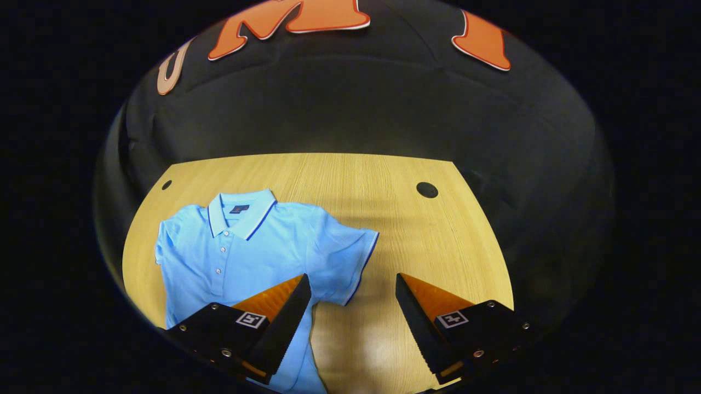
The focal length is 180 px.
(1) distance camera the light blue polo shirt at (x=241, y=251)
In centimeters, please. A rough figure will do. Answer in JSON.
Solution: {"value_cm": 23}
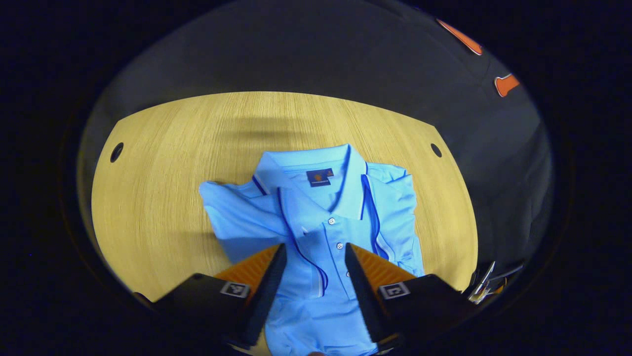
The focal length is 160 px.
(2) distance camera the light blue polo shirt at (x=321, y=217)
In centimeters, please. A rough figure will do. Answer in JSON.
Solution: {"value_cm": 19}
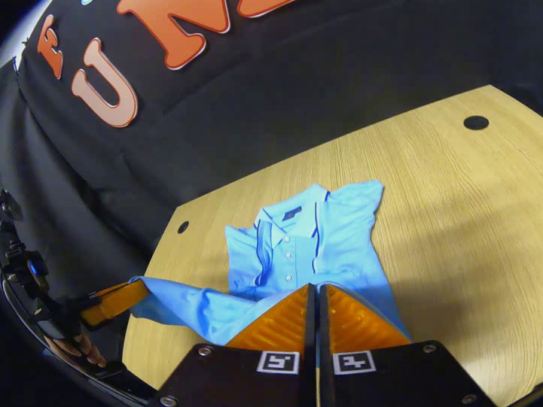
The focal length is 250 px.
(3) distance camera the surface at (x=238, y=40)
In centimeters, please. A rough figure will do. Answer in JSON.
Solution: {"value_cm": 36}
